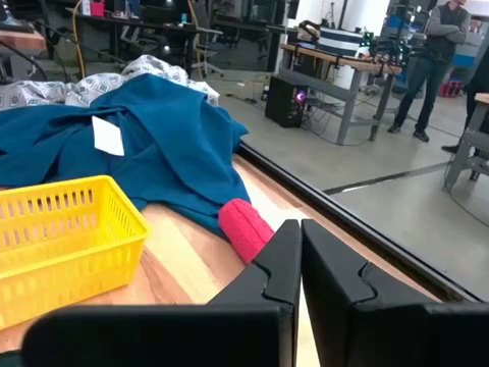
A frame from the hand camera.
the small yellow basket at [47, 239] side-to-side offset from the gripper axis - left 23 centimetres
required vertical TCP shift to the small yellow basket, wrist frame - down 11 centimetres
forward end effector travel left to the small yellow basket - 18 centimetres
